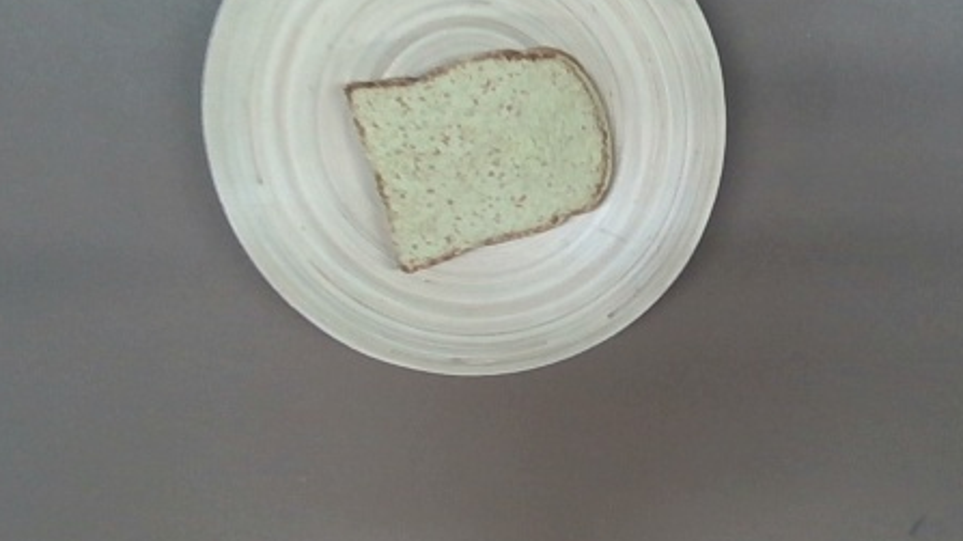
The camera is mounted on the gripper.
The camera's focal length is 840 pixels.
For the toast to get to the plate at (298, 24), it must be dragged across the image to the left.
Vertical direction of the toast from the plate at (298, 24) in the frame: down
